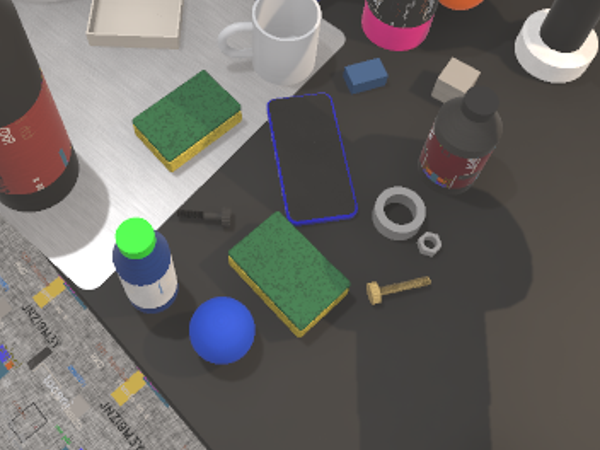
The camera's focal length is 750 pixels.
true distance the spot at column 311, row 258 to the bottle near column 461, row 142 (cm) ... 16.9
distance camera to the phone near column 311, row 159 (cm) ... 74.9
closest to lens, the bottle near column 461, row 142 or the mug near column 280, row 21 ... bottle
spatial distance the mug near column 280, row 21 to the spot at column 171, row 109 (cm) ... 16.1
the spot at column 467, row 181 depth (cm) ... 73.0
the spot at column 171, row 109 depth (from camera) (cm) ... 73.8
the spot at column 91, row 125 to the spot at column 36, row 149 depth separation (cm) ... 13.0
